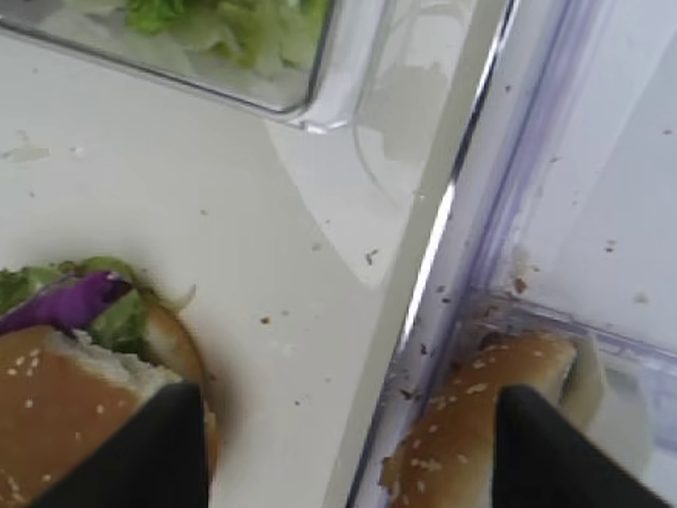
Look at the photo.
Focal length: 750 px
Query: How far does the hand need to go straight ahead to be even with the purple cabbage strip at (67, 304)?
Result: That'd be 0.117 metres.
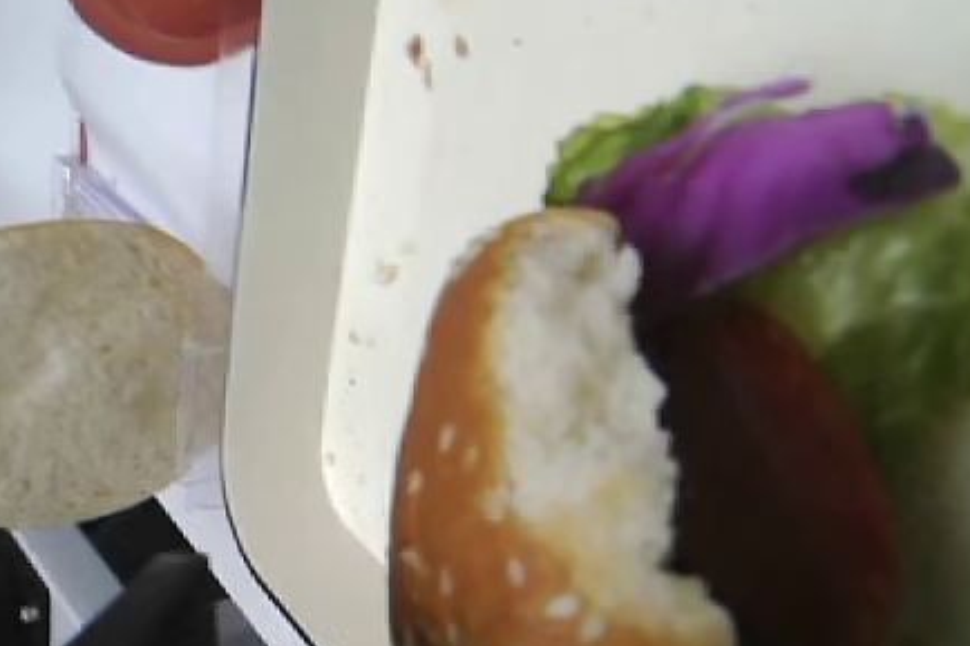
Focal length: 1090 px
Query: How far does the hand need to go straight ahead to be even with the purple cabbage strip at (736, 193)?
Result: That'd be 0.020 metres.
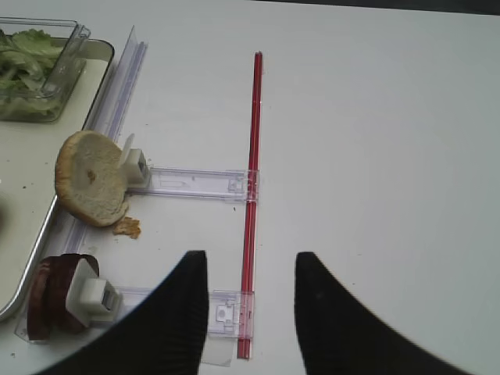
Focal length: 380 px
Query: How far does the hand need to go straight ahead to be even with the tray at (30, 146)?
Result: That'd be 0.310 metres.
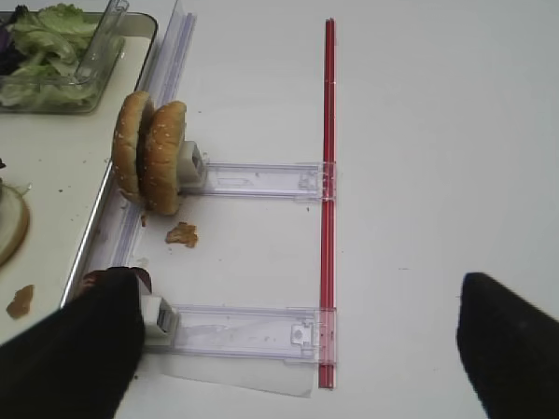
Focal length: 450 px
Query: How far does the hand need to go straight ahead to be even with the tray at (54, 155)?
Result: That'd be 0.304 metres.
